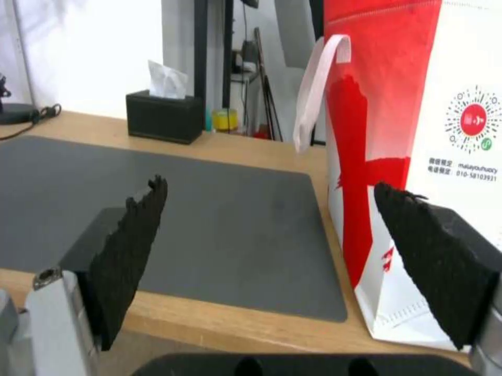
Q: In terms of distance to the camera, which is greater: the black tissue box or the bag?
A: the black tissue box
Q: How far does the black tissue box extend at its longest?
A: roughly 23.5 cm
